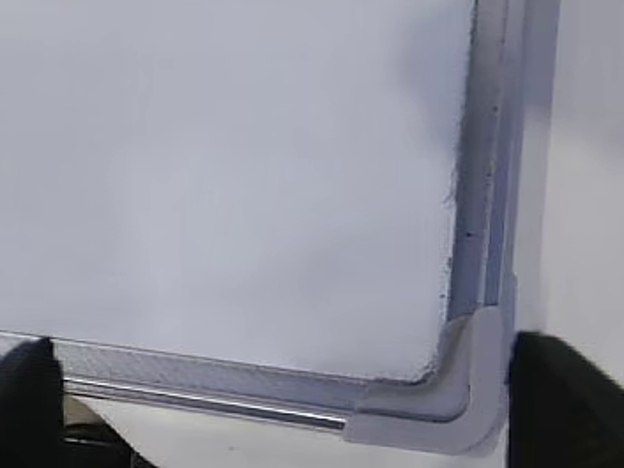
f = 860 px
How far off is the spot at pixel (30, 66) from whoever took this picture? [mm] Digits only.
348
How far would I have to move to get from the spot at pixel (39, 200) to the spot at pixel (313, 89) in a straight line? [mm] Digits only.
115
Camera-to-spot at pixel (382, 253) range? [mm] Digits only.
309
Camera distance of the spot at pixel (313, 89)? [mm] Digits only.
326
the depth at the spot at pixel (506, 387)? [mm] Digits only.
296
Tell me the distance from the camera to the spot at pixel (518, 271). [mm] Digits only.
302
